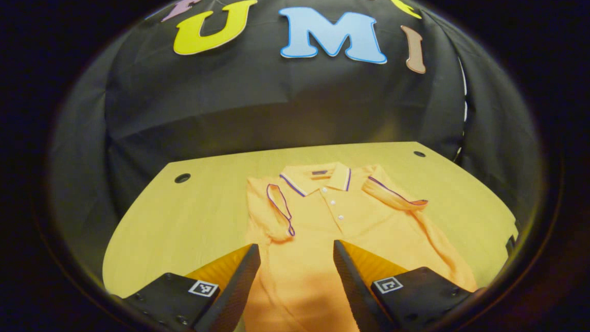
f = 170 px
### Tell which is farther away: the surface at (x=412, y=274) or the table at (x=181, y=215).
the table at (x=181, y=215)

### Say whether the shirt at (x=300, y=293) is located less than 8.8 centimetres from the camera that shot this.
no

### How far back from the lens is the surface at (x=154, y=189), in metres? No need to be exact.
0.36 metres

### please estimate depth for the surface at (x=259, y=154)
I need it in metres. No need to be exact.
0.56 metres

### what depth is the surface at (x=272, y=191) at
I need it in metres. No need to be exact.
0.36 metres

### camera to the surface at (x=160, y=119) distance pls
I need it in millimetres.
466 millimetres

